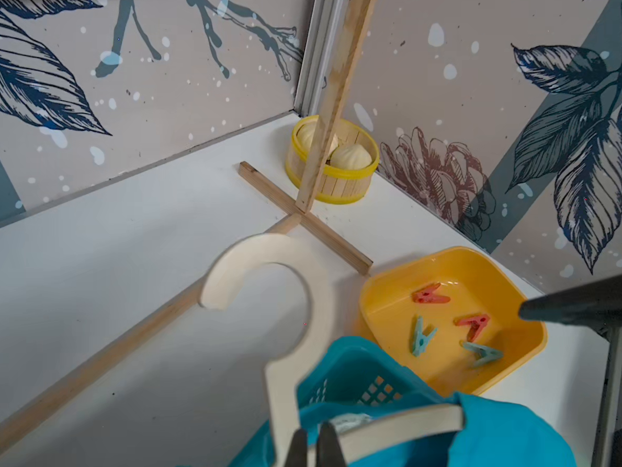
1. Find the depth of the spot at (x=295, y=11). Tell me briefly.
Approximately 0.710 meters.
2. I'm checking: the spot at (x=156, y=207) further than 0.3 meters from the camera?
Yep
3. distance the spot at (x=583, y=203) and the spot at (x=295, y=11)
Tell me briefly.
~0.614 meters
